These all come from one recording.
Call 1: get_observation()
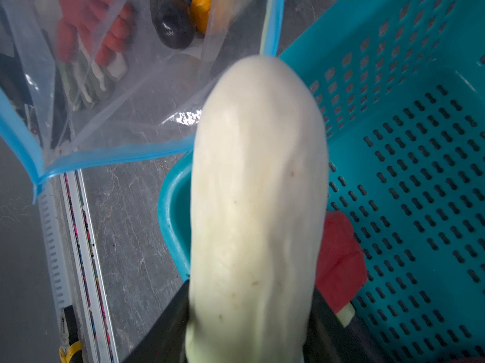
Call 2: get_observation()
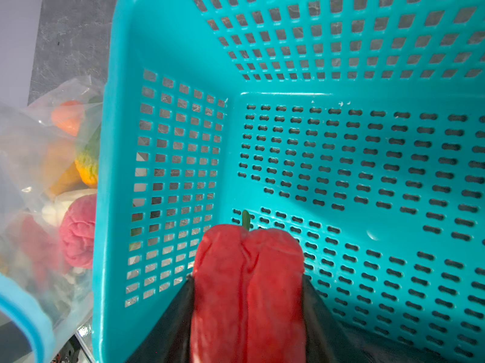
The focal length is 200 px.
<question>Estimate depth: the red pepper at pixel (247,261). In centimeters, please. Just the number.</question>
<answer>9.0</answer>
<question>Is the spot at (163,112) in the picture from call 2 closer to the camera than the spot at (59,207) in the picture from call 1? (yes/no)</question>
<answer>yes</answer>
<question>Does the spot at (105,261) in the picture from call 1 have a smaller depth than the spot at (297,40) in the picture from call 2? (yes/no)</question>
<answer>no</answer>
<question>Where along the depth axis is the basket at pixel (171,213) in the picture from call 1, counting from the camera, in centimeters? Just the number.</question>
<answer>13.2</answer>
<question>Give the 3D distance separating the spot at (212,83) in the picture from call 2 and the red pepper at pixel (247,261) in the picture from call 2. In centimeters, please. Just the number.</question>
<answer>14.5</answer>
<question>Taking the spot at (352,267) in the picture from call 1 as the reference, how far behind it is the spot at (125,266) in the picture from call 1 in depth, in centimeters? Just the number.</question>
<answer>16.1</answer>
